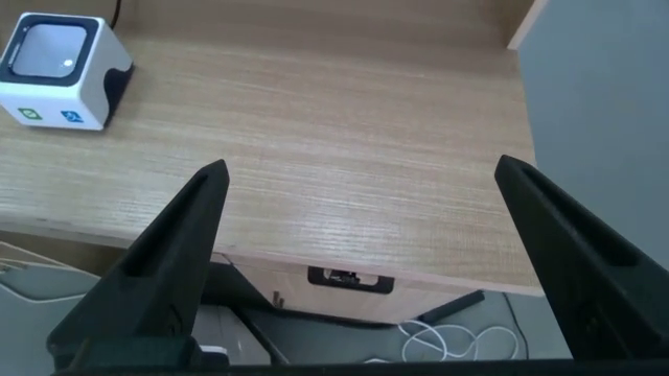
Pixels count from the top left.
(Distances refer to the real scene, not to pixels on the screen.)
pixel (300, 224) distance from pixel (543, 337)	102 centimetres
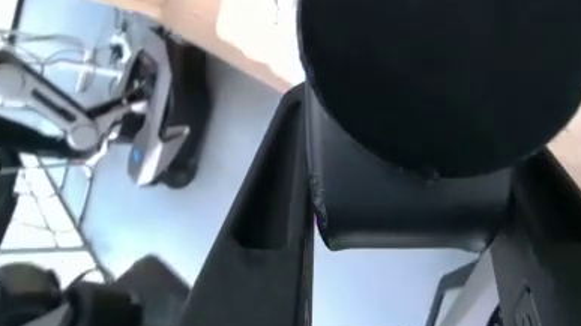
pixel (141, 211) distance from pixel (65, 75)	89 centimetres
